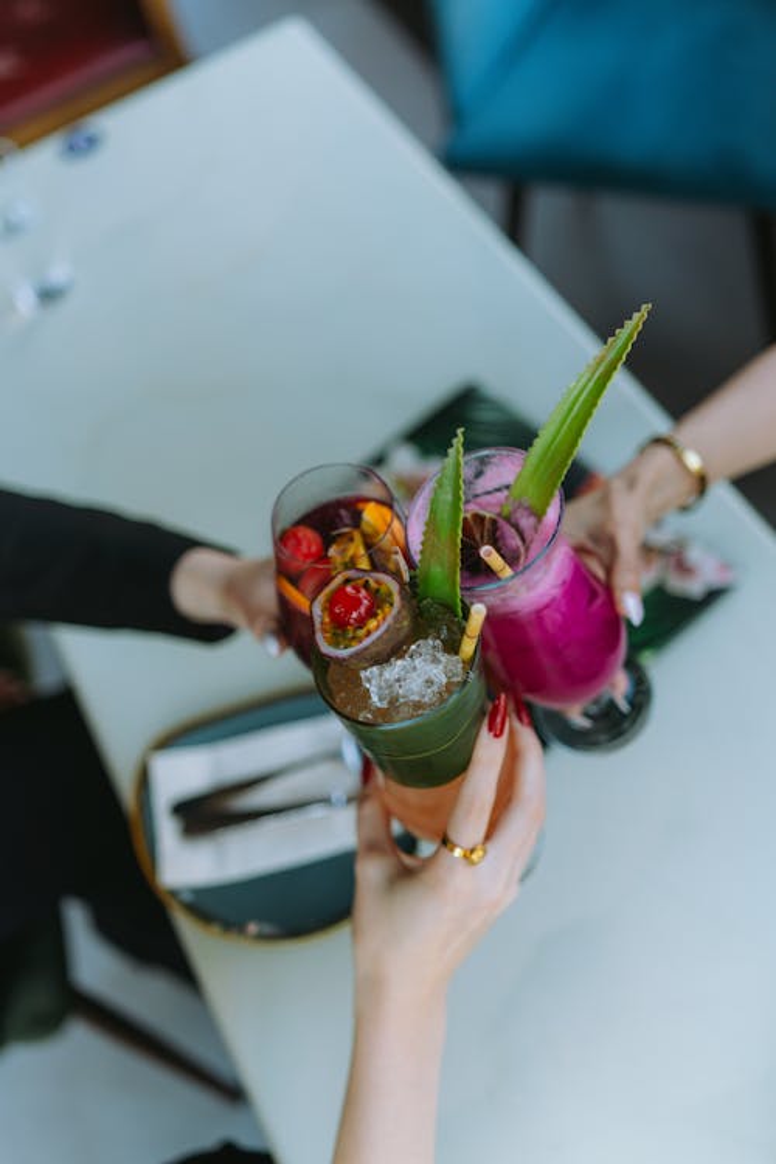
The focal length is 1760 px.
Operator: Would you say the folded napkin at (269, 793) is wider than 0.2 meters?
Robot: No
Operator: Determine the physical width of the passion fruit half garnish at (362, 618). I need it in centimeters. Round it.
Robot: 5 centimeters
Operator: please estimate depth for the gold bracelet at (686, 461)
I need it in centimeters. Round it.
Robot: 122 centimeters
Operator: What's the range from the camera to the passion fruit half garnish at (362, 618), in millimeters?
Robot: 919 millimeters
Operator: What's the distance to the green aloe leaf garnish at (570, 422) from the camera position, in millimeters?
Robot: 908 millimeters
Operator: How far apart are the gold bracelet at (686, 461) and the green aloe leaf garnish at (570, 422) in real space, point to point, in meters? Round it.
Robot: 0.33 meters
